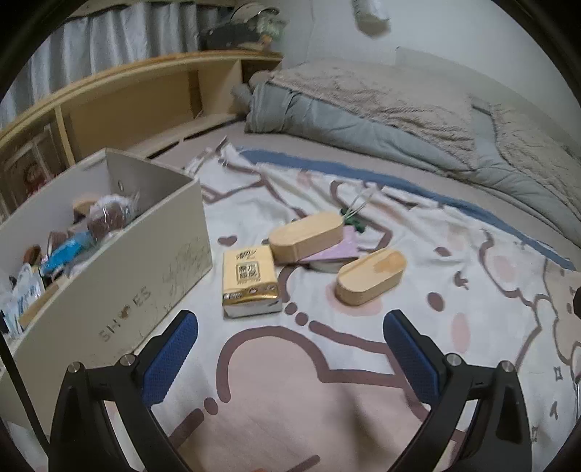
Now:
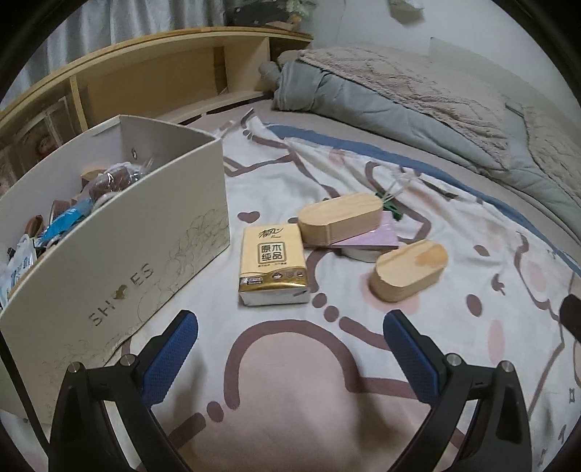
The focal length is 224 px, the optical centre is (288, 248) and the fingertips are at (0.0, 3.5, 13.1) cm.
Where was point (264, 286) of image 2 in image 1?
[243, 300]
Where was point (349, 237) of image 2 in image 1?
[314, 253]
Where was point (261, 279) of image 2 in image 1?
[240, 294]
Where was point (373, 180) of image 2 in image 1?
[337, 198]
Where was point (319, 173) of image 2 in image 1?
[289, 196]
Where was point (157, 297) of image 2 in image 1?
[154, 315]
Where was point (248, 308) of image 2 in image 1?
[232, 319]
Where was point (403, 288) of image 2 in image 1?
[363, 293]
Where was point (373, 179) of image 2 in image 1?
[337, 197]
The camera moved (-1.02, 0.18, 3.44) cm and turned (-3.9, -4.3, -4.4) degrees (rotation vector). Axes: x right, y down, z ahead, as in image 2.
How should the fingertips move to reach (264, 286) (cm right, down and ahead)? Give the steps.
Same point in image 1: (243, 300)
Lens distortion: small
With the camera's turn undone = (243, 300) rotated by (3.9, 4.3, 4.4) degrees = (258, 281)
Disparity in x = 258 - 264 = -6 px, too small to triangulate
Depth by eye ≈ 16.1 cm
Right of the camera = (x - centre x) * depth / focal length = (264 - 288) * 16.1 / 224 = -1.7 cm
Down from the camera = (y - centre y) * depth / focal length = (286 - 248) * 16.1 / 224 = 2.7 cm
Offset = (right, down, depth) - fingertips = (-1.7, 2.7, 16.1) - (0.0, 3.5, 13.1) = (-1.7, -0.8, 3.0) cm
Between the fingers? no
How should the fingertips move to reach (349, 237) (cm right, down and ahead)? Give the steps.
Same point in image 1: (314, 253)
Lens distortion: small
With the camera's turn undone = (314, 253) rotated by (3.9, 4.3, 4.4) degrees = (331, 240)
Disparity in x = 331 - 349 = -18 px
Pixels from centre = 331 - 288 = 43 px
Depth = (focal length * move right - pixels from centre * move ahead) / disparity = (224 * (-1.02) - 43 * 3.44) / (-18) = (-228.48 - 147.92) / (-18) = -376.4 / (-18) = 20.9 cm
Right of the camera = (x - centre x) * depth / focal length = (349 - 288) * 20.9 / 224 = 5.7 cm
Down from the camera = (y - centre y) * depth / focal length = (237 - 248) * 20.9 / 224 = -1.0 cm
Offset = (right, down, depth) - fingertips = (5.7, -1.0, 20.9) - (0.0, 3.5, 13.1) = (5.7, -4.5, 7.8) cm
Between the fingers? no
